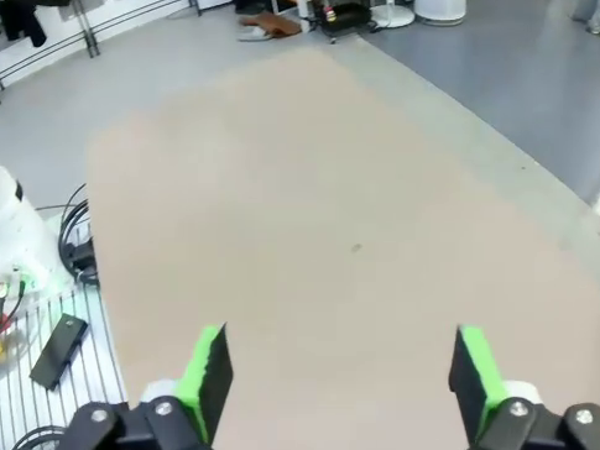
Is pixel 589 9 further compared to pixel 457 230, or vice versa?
pixel 589 9

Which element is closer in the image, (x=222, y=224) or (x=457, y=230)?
(x=457, y=230)

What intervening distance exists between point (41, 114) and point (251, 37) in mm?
1705

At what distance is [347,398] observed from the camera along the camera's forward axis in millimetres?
460

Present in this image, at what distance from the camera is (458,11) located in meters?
2.802

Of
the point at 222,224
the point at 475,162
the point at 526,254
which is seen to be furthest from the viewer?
the point at 475,162

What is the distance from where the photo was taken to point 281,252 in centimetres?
60.9

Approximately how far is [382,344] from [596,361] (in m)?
0.268

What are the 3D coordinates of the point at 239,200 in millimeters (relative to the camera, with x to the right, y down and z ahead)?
(-95, -38, 690)

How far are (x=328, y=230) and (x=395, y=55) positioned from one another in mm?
2388

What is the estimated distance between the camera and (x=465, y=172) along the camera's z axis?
662 mm

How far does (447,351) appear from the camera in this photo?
0.478m

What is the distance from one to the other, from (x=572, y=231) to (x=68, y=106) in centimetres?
322.3

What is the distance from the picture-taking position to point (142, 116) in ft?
2.981

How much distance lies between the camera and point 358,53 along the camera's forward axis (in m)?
2.717

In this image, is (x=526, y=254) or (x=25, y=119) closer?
(x=526, y=254)

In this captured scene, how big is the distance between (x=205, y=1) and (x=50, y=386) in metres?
3.764

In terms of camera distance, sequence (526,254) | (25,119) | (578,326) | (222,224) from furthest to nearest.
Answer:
(25,119) > (222,224) > (526,254) > (578,326)

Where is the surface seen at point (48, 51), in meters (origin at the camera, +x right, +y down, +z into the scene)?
(-2.327, -1.574, 3.388)

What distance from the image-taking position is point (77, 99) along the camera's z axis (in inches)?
114.25

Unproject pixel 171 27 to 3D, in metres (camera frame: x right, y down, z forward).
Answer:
(-1.140, -1.715, 3.493)

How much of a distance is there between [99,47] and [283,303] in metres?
3.887

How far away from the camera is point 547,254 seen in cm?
53.8
